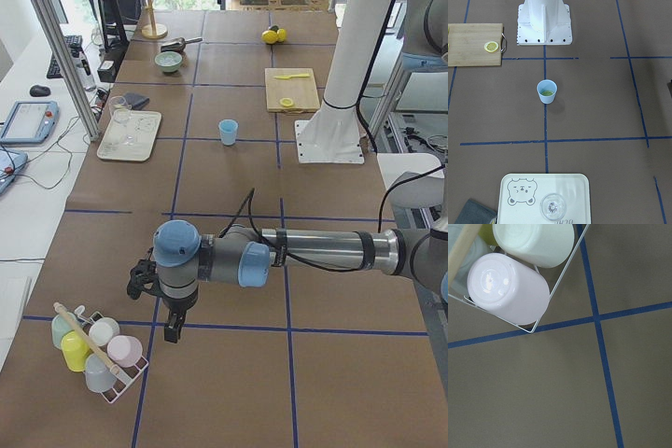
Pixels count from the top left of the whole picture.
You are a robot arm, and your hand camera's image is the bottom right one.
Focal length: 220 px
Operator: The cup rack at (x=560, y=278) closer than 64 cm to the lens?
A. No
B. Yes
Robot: B
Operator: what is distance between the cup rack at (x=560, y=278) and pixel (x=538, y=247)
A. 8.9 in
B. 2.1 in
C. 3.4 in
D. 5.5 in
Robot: D
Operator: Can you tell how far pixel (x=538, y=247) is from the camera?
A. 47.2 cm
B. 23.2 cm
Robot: B
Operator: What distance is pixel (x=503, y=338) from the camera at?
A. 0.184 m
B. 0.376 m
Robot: B
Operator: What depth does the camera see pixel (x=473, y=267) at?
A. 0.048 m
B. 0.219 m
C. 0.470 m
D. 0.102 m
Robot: B
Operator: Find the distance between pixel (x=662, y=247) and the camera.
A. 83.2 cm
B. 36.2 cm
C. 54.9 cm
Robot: B
